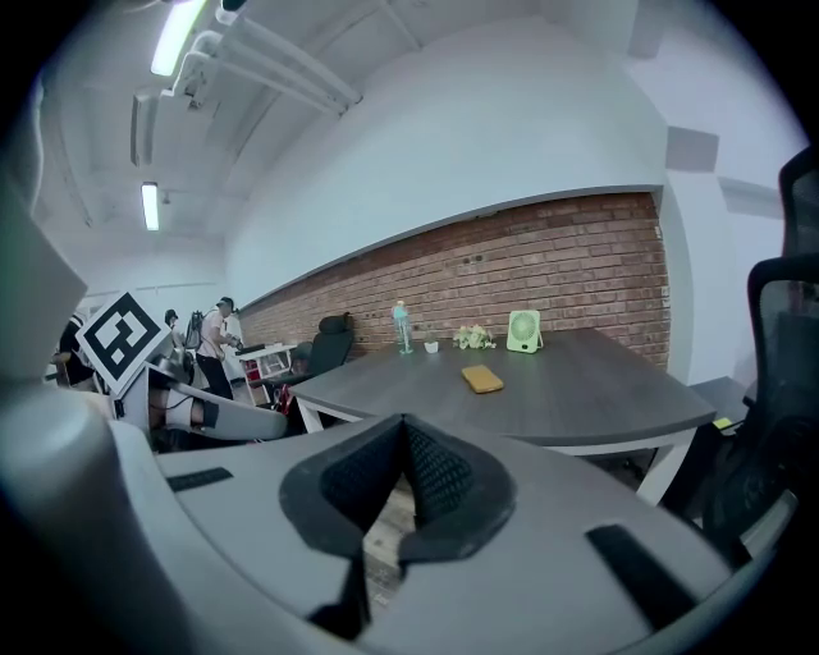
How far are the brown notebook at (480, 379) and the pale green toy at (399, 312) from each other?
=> approximately 56.6 cm
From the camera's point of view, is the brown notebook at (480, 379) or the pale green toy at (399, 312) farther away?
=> the pale green toy
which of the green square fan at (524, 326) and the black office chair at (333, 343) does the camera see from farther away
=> the black office chair
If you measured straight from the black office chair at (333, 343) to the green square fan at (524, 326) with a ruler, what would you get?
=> approximately 124.6 cm
